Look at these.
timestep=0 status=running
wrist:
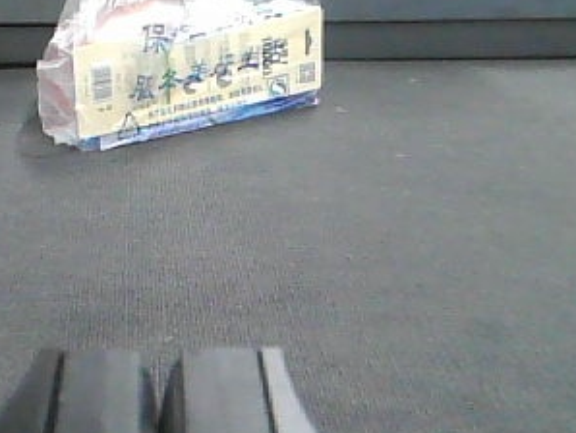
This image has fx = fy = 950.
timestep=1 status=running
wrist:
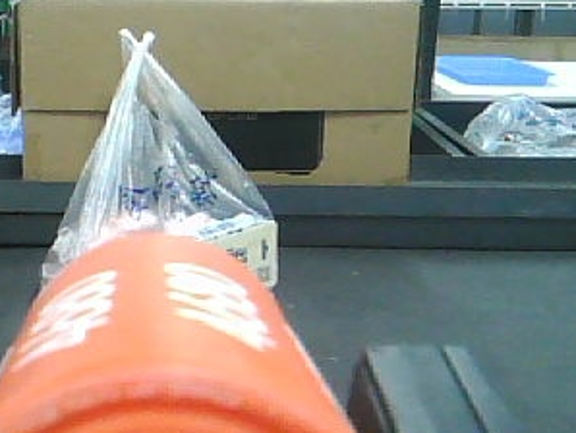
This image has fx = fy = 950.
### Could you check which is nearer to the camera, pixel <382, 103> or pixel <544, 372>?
Pixel <544, 372> is closer.

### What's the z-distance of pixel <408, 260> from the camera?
It's about 109.5 centimetres away.

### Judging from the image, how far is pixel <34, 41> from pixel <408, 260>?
Best guess: 47.6 centimetres.

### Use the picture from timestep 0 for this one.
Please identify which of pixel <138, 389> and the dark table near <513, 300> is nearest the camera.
The closer one is pixel <138, 389>.

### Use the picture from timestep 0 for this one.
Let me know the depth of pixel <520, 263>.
53.3 centimetres.

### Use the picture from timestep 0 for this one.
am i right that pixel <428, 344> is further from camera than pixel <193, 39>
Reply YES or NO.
NO.

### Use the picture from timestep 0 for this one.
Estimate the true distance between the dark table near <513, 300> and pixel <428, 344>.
Around 6.6 centimetres.

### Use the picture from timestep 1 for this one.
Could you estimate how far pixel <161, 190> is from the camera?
Depth: 88.8 centimetres.

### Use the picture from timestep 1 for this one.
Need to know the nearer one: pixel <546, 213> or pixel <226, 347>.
It's pixel <226, 347>.

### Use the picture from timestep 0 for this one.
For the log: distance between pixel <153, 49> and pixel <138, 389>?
Straight line: 58.9 centimetres.

